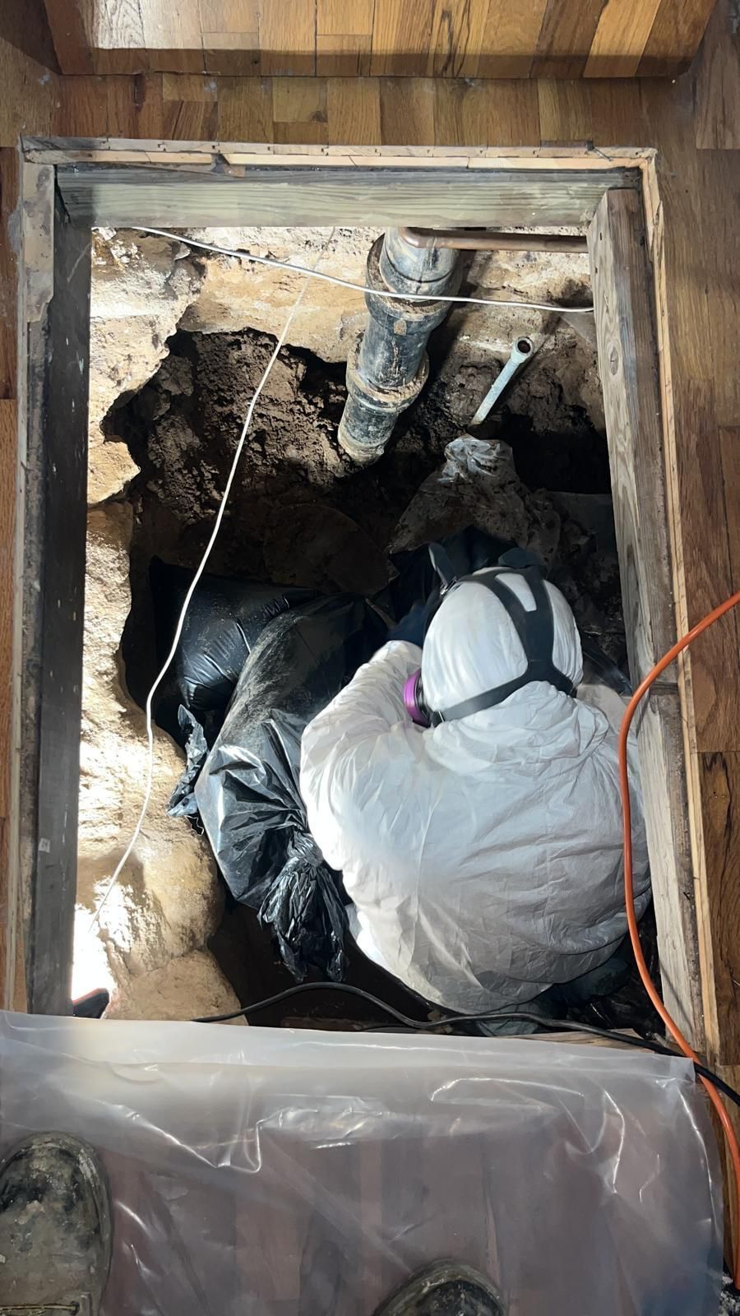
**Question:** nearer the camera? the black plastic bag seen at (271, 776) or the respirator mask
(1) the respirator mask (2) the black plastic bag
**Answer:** 1

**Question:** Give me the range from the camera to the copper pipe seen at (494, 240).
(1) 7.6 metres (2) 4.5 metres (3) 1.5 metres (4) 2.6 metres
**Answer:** 3

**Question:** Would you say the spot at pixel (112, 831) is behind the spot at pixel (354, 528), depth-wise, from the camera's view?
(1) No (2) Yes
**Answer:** 1

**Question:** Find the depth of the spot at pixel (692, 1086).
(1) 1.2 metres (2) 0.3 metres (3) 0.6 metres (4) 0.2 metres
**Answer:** 1

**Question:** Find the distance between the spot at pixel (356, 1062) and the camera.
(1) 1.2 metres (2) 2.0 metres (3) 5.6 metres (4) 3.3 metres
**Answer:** 1

